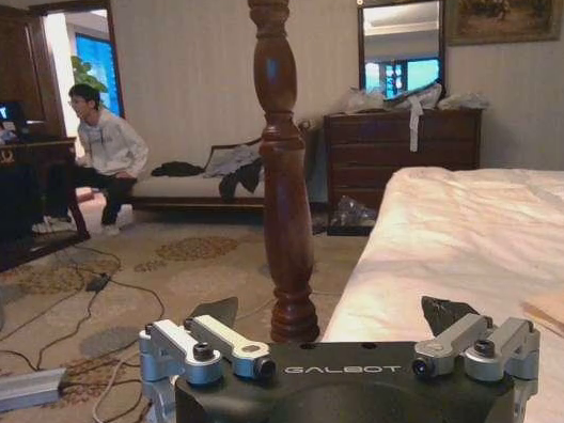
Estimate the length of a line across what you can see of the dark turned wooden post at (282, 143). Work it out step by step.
True size ≈ 8.1 cm
Edge pixels: (260, 145), (302, 142)
Size in the image = √((302 − 260)² + (145 − 142)²) = 42 px
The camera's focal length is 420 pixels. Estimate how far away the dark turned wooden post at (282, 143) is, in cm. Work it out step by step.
Distance from the camera = focal length × true size ÷ size in the image = 420 × 8.1 ÷ 42 = 81.0 cm
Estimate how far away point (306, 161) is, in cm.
351.9
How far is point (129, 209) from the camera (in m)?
4.352
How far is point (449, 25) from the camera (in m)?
3.403
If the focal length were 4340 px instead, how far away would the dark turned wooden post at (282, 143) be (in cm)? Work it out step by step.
Distance from the camera = focal length × true size ÷ size in the image = 4340 × 8.1 ÷ 42 = 837.0 cm
